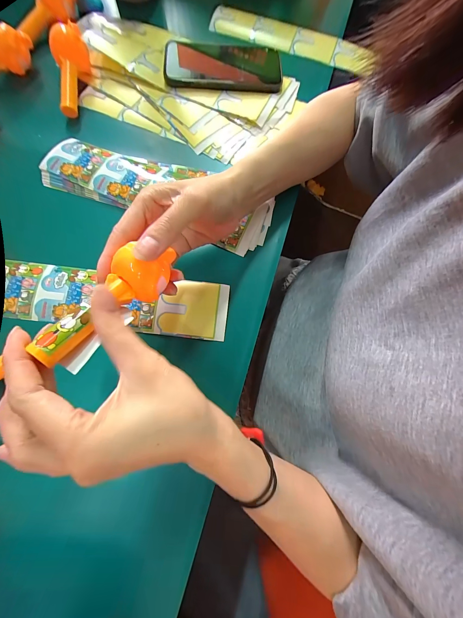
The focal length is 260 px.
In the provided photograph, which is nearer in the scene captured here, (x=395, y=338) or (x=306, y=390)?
(x=395, y=338)

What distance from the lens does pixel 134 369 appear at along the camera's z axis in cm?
15.9

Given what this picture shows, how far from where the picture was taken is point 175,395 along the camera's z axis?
0.162m

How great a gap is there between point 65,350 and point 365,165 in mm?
377

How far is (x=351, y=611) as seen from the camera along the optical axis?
0.196 metres

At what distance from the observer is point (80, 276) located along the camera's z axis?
0.278 m

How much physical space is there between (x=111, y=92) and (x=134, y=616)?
0.576m

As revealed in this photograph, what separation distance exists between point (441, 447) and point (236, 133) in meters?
0.381

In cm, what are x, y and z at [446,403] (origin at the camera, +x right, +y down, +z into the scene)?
(13.6, 5.9, 16.4)

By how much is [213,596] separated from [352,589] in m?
0.803

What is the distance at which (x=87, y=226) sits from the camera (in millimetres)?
314

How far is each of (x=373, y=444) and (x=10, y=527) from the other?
318mm

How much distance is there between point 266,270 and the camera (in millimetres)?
296

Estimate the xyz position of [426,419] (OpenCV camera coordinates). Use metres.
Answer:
(0.122, 0.069, 0.162)

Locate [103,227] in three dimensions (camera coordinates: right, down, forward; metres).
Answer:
(-0.154, -0.098, 0.312)

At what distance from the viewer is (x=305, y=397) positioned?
31.3 centimetres

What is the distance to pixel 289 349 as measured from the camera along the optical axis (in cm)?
35.2

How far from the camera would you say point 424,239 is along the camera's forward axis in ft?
0.699

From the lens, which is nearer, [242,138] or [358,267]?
[358,267]

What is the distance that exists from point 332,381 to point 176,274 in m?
0.184

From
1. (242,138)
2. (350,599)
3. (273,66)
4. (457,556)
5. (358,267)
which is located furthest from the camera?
(273,66)

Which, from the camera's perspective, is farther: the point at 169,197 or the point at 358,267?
the point at 358,267

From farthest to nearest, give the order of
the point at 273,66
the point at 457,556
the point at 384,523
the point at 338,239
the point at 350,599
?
the point at 338,239
the point at 273,66
the point at 350,599
the point at 384,523
the point at 457,556
